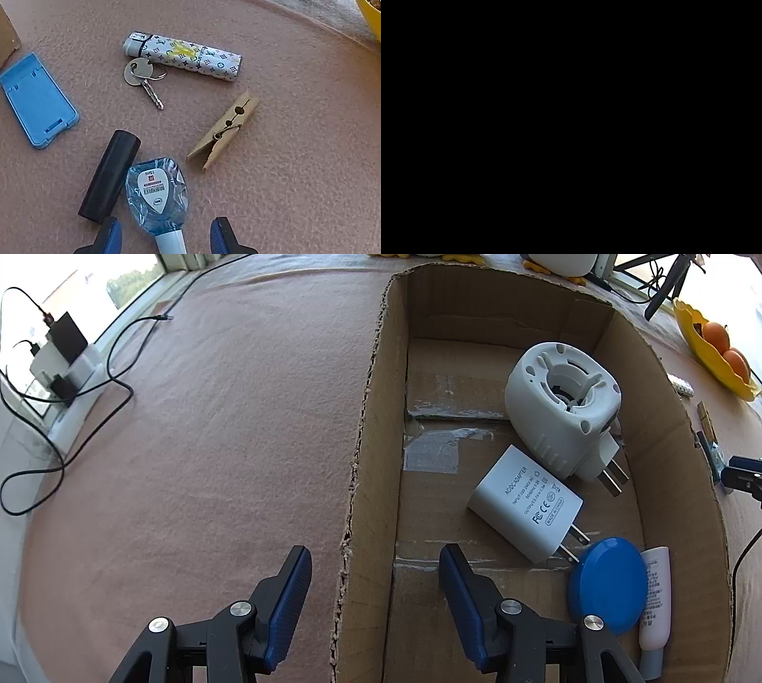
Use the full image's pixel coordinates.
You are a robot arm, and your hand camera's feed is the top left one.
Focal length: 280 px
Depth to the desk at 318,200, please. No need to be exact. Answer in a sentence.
It's 14 centimeters away.
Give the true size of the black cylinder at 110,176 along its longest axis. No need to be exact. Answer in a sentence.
It's about 5 centimeters long.
